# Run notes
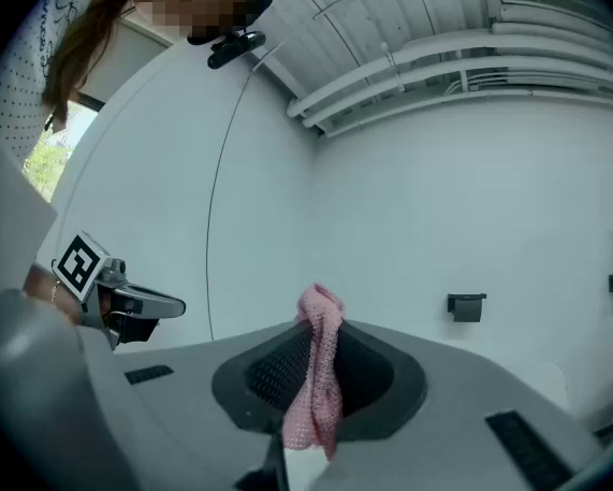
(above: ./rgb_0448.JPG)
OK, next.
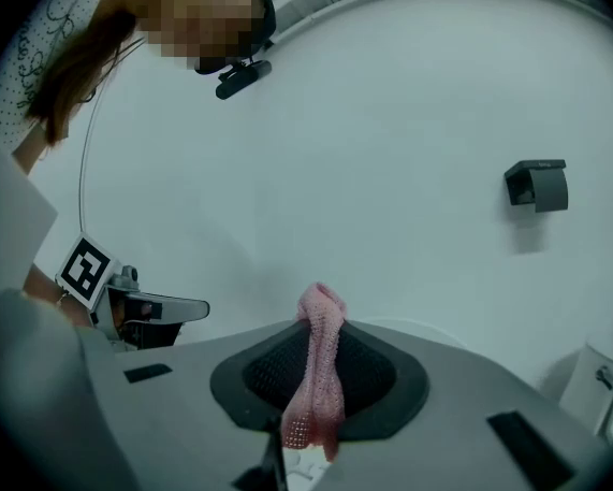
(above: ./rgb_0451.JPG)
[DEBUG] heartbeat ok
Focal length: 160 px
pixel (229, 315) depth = 70 cm.
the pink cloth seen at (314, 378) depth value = 9 cm.
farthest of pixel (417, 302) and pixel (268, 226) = Pixel (268, 226).
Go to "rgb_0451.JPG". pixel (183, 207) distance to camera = 55 cm.
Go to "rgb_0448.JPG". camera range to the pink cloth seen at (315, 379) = 9 cm.
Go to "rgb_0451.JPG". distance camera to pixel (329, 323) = 10 cm.
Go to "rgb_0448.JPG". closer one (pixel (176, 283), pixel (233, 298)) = Pixel (176, 283).
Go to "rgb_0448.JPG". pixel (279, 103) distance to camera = 115 cm.
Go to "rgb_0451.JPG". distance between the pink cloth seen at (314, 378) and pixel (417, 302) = 49 cm.
